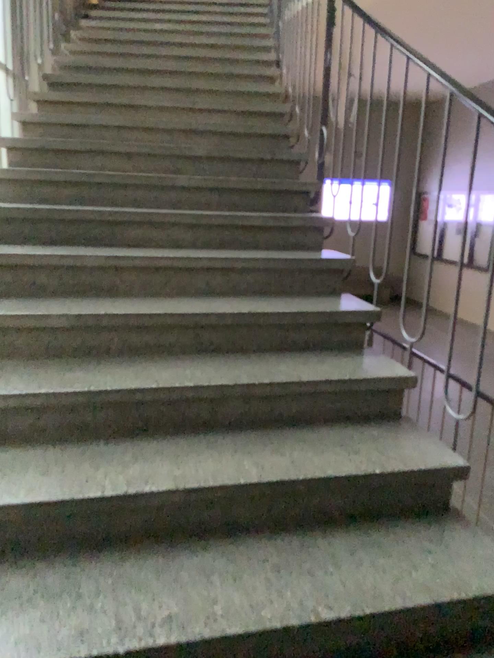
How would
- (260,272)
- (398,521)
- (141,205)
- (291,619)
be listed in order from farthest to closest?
(141,205) > (260,272) > (398,521) > (291,619)

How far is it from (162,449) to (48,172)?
1.67 meters

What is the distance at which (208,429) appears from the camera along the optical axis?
1.66m

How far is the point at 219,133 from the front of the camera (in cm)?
311

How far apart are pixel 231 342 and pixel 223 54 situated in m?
3.12

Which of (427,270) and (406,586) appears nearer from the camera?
(406,586)

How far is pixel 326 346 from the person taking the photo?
1.97m

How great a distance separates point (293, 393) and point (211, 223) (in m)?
1.06

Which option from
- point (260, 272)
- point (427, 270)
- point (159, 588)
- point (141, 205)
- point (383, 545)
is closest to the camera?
point (159, 588)

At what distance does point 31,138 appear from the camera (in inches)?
111

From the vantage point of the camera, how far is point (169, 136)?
9.98ft

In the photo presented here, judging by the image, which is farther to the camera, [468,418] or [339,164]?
[339,164]

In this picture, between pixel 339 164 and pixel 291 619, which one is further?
pixel 339 164

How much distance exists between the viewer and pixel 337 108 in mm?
2514

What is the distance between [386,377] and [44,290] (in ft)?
4.25

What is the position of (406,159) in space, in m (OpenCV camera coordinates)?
(0.55, -0.56, 1.85)

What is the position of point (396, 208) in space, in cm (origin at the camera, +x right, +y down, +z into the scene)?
(51, -39, 185)

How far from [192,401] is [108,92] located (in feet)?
8.50

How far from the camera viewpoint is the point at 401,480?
1.48 m

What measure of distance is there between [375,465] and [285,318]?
0.66 m

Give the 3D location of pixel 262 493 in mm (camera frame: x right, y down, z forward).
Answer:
(43, 446, 1400)

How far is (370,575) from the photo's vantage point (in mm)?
1271

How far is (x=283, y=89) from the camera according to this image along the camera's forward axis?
11.6 feet
